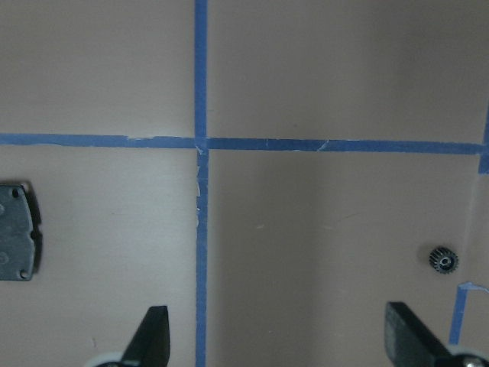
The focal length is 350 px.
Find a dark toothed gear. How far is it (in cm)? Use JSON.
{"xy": [444, 260], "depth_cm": 31.8}
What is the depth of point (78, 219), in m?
0.317
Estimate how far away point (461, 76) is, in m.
0.288
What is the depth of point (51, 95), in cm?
29.5
